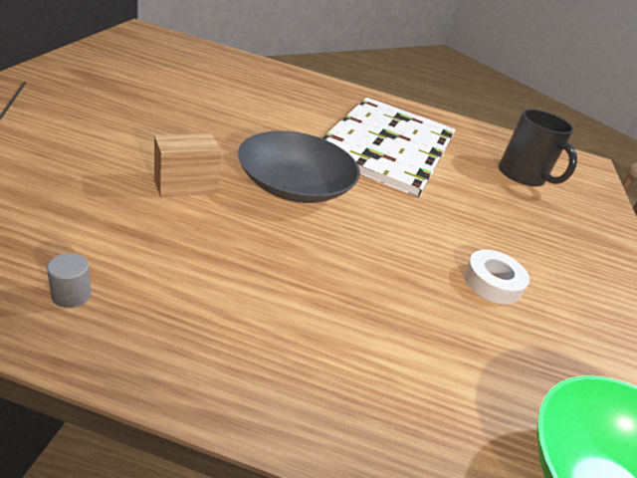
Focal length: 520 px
Measured in 3D, the distance from the bowl @ [298, 166] to the cylinder @ [69, 280] is 320 mm.
The photo places the cylinder @ [69, 280] at a depth of 386 mm.
The depth of the bowl @ [298, 166] is 635 mm.
